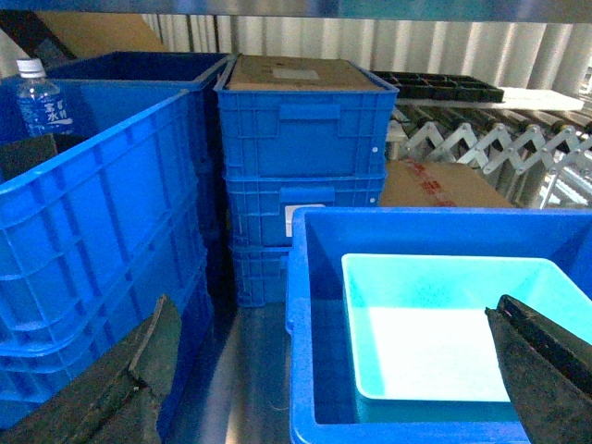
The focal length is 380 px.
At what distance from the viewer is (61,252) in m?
0.338

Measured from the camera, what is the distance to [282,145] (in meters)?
0.670

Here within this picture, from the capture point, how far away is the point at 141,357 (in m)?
0.077

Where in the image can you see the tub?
(436, 325)

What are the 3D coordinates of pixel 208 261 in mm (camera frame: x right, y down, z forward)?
(-209, 70, 823)

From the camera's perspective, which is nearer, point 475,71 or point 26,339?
point 26,339

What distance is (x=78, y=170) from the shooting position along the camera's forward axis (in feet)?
1.155

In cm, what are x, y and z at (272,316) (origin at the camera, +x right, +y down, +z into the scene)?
(-6.9, 19.1, 81.9)

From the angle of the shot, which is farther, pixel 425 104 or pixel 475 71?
pixel 475 71

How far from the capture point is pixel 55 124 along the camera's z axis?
576 millimetres

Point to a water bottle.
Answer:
(37, 97)

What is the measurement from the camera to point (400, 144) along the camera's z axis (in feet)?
3.796

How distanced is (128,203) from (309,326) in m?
0.267

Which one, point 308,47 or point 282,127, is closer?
point 282,127

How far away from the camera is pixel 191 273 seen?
681mm

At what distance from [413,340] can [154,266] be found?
1.278 ft

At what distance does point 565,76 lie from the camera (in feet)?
5.610

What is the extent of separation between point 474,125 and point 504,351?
1249 mm

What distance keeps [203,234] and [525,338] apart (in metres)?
0.731
